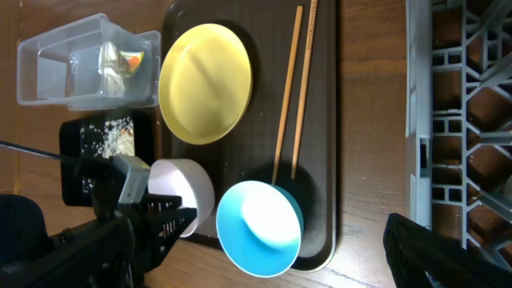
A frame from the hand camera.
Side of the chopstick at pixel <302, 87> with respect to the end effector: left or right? right
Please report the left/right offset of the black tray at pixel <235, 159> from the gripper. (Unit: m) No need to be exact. left by 0.03 m
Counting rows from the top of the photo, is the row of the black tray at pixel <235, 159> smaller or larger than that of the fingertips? smaller
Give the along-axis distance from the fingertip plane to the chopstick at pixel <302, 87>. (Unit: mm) 260 mm
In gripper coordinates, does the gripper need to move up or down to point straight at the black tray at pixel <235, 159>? down
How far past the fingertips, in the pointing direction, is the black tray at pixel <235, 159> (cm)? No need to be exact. 27 cm
